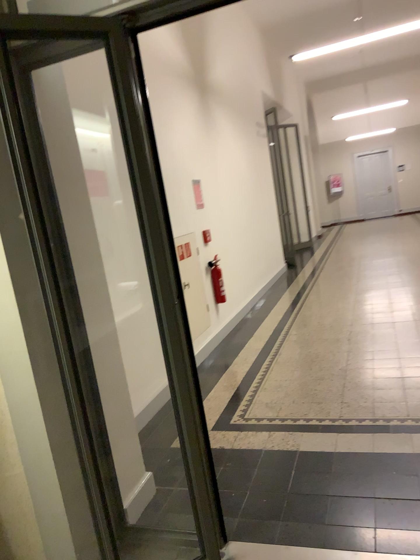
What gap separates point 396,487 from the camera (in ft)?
7.13

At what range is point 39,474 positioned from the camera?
1.87 meters

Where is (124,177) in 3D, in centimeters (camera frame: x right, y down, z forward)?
(-30, -34, 164)

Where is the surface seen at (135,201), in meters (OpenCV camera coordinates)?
(-0.26, -0.26, 1.65)

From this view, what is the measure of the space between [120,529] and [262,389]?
1.96 metres

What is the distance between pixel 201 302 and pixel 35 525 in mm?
3168

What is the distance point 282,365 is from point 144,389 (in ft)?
4.10

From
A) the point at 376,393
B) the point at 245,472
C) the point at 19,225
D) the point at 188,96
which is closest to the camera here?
the point at 19,225

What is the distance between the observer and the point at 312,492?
2.24 metres

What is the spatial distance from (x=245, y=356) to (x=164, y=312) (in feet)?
8.99

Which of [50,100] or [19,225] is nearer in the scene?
[50,100]

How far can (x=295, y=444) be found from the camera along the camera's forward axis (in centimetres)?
269

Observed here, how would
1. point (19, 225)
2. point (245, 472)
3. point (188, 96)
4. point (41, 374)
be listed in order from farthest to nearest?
point (188, 96) > point (245, 472) > point (41, 374) > point (19, 225)

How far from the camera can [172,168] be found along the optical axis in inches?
173

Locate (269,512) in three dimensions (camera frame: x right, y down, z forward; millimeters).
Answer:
(277, 1096, 2143)

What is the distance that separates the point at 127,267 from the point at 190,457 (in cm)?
78

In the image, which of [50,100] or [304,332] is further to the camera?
[304,332]

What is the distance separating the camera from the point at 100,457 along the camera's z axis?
1.55 m

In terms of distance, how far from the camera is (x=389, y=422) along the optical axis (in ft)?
9.08

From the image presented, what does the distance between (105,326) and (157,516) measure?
942 mm

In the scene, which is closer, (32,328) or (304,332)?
(32,328)

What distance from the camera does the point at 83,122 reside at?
1.58 meters

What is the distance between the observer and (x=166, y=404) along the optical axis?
1.75m
